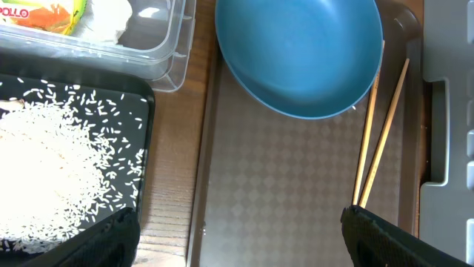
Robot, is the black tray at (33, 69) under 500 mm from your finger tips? yes
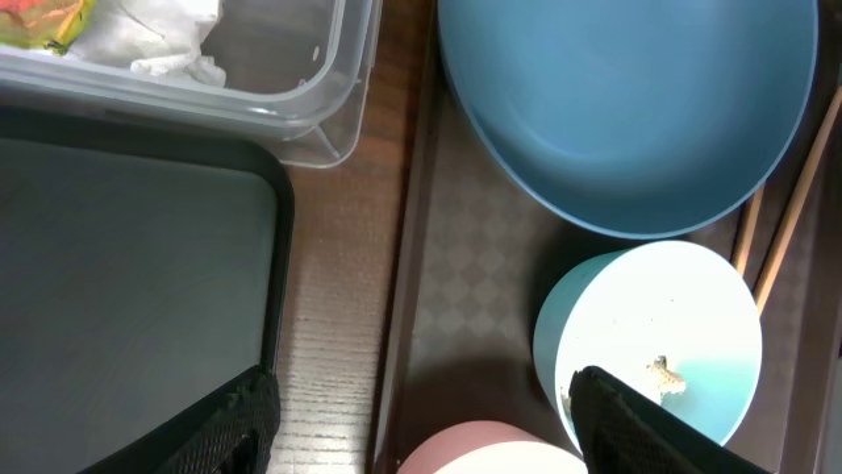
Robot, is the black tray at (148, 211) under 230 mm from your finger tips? yes
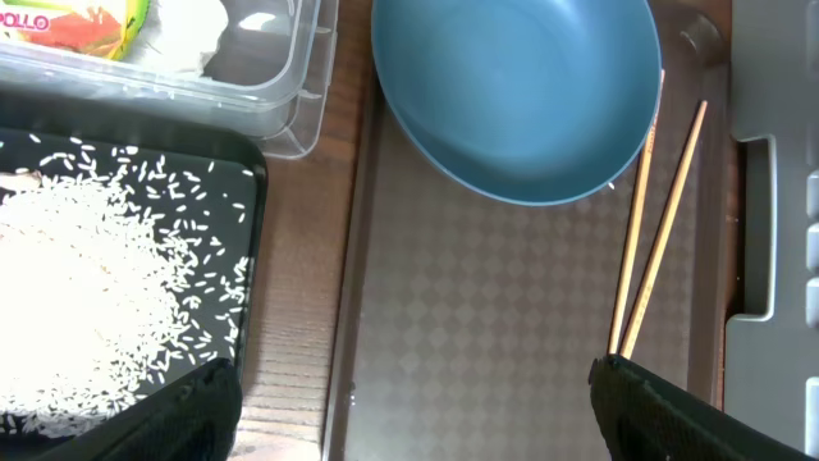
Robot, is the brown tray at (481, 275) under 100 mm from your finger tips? no
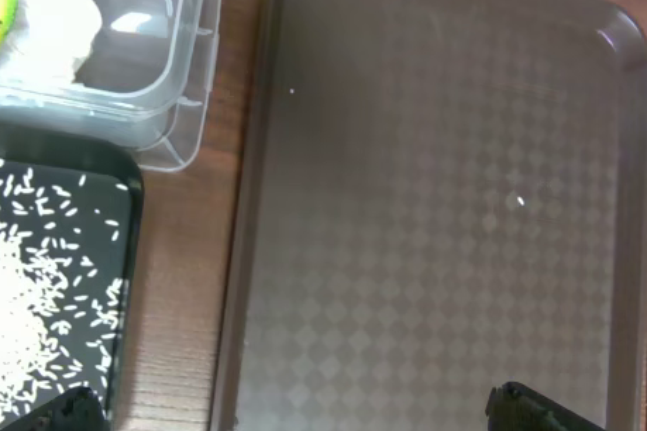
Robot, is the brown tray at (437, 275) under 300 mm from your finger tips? yes
